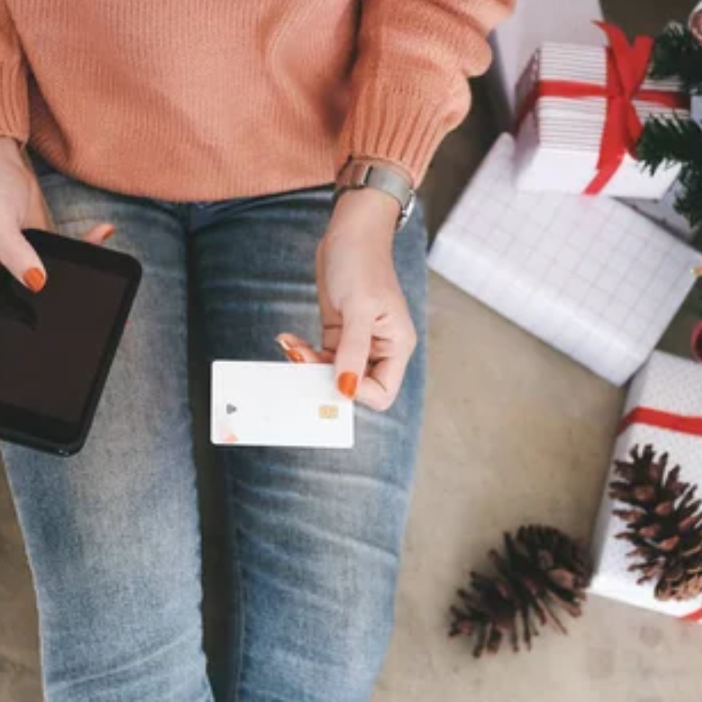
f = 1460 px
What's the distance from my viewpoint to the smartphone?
87.5cm.
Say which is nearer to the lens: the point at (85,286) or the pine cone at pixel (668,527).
The point at (85,286).
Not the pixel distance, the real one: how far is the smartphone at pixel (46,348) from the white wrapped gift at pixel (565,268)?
47.5cm.
